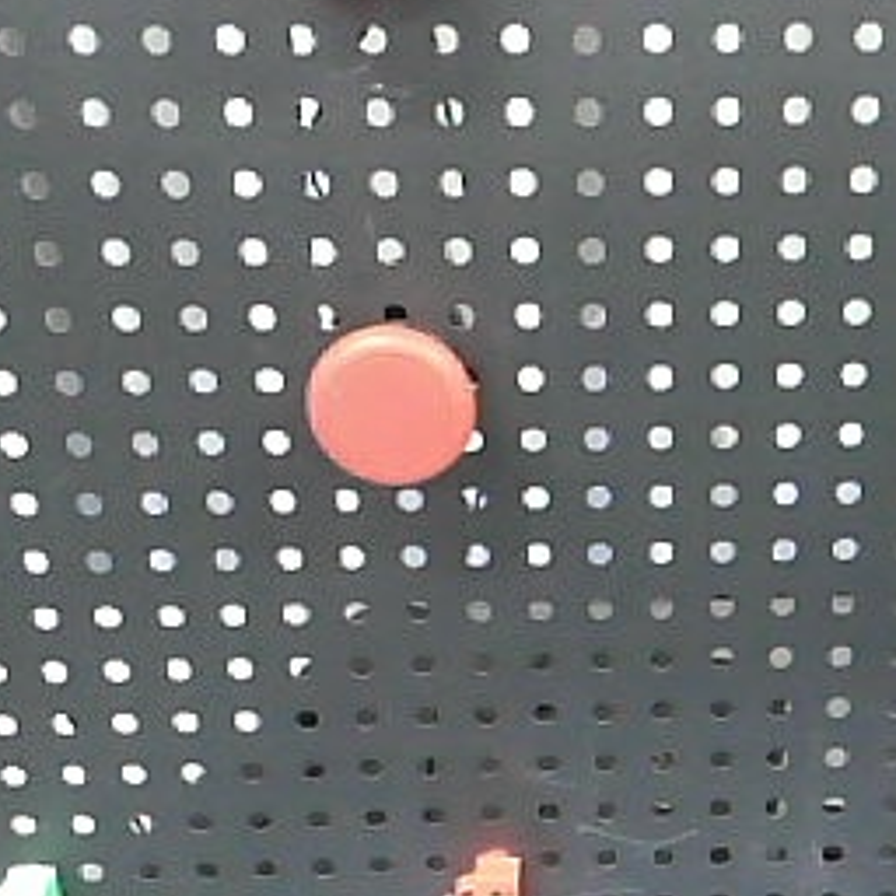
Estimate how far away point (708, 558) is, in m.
0.44
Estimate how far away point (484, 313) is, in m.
0.41
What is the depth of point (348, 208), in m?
0.40
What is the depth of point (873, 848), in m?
0.48
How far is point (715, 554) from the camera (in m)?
0.44
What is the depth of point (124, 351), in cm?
41.2
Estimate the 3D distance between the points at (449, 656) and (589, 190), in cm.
12.7
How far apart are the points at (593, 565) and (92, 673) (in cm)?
13.5
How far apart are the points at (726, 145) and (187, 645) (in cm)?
18.7
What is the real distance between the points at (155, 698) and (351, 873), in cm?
7.3
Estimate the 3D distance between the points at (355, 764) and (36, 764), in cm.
8.5
